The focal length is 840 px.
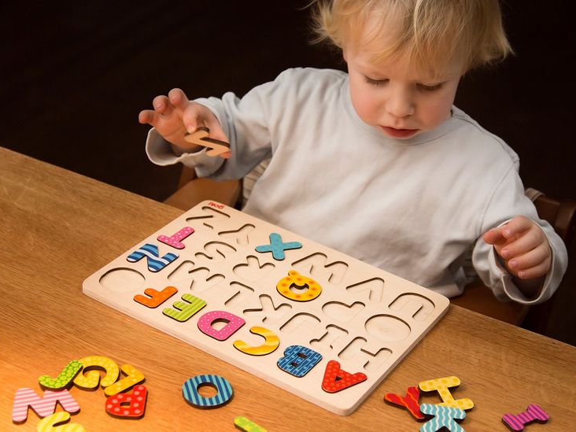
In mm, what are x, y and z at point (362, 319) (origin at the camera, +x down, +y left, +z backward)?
(118, -85, -958)

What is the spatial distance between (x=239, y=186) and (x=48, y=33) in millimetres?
2291

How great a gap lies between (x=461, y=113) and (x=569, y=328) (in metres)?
1.01

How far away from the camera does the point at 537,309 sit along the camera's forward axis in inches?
50.9

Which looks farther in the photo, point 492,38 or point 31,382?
point 492,38

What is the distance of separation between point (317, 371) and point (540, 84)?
274cm

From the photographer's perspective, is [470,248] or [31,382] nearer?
[31,382]

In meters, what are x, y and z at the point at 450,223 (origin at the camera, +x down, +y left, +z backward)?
(0.01, -0.25, -1.30)

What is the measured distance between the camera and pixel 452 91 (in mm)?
1173

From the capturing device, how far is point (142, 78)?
10.4 feet

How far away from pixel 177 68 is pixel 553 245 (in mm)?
2350

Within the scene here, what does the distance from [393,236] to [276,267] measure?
1.13 ft

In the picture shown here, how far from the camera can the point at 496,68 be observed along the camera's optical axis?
3.38 meters

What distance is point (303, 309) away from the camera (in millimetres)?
967

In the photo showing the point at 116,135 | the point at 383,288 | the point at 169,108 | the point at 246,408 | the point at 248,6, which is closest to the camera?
the point at 246,408

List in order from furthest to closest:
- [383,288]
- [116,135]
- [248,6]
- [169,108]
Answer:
[248,6] > [116,135] > [169,108] > [383,288]

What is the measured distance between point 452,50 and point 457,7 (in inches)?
2.3

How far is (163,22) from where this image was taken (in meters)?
3.68

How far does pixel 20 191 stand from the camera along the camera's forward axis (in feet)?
3.83

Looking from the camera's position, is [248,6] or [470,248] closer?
[470,248]

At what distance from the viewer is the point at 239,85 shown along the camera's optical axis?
3162 mm

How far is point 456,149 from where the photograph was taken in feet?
4.27

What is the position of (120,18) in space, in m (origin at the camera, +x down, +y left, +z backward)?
(-0.87, 0.73, -3.68)
